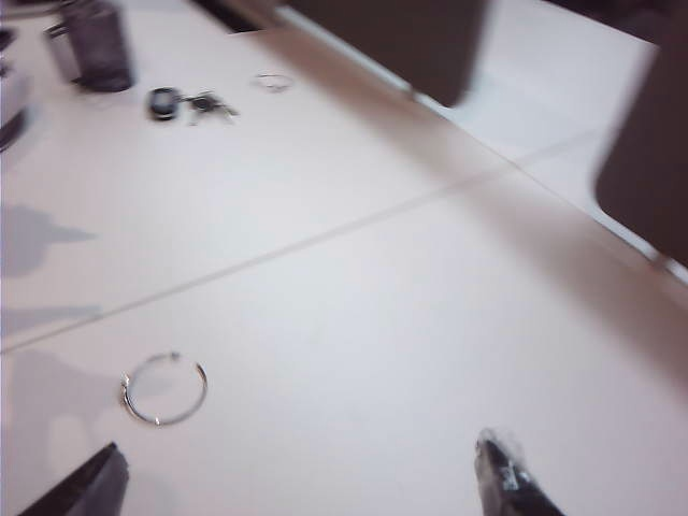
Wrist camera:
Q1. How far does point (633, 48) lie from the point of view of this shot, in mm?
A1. 1110

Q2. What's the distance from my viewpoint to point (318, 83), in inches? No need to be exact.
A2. 31

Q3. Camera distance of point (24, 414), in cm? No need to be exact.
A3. 33

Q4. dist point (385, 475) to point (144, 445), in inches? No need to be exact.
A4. 6

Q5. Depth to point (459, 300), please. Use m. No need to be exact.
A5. 0.46

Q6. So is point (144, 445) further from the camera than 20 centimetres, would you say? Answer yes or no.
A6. yes

